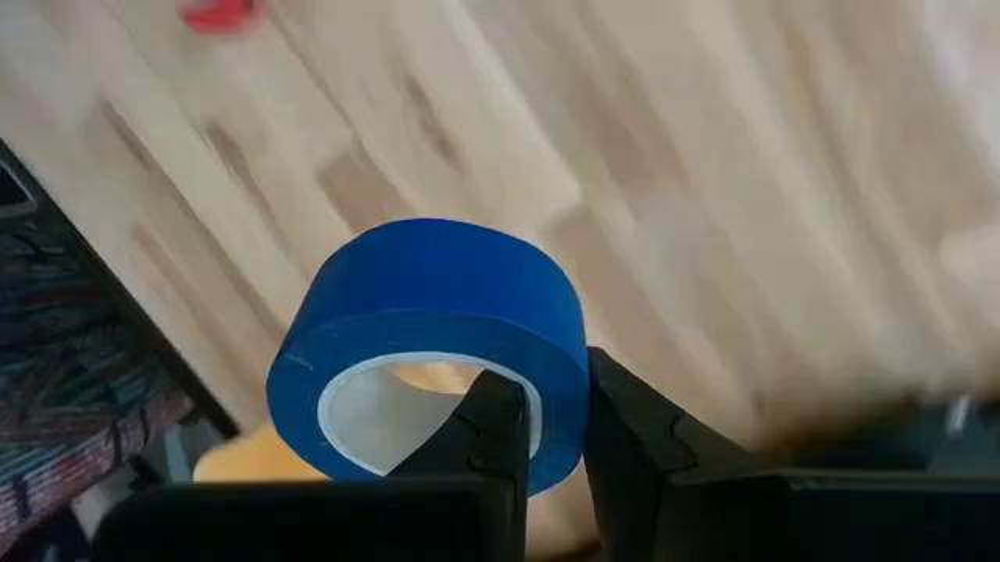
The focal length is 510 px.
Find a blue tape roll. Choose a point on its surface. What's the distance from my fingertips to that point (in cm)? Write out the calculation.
Where the fingertips would meet: pixel (558, 367), depth ≈ 10.9 cm
Blue tape roll: pixel (435, 291), depth ≈ 8.4 cm
Ahead = object depth − fingertip depth = 8.4 − 10.9 = -2.5 cm
Right of the fingertips ≈ -2.3 cm
Down from the fingertips ≈ -1.7 cm
Distance = √(ahead² + right² + down²) = √((-2.5)² + (-2.3)² + (-1.7)²) = 3.8 cm
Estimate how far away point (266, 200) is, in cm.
32.2
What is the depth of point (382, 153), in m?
0.296
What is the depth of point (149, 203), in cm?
34.2
